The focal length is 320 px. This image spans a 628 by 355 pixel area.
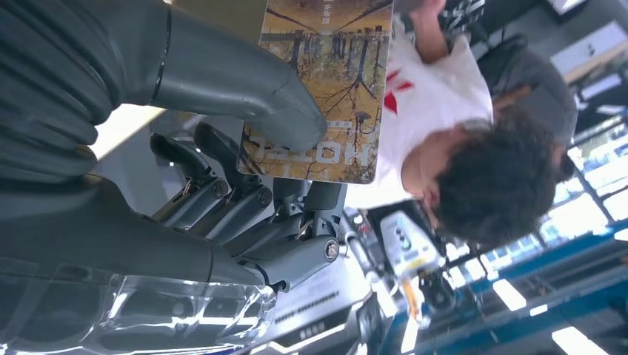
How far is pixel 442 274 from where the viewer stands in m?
1.856

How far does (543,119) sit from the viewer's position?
5.885ft

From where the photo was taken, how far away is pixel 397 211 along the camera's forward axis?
1.912m
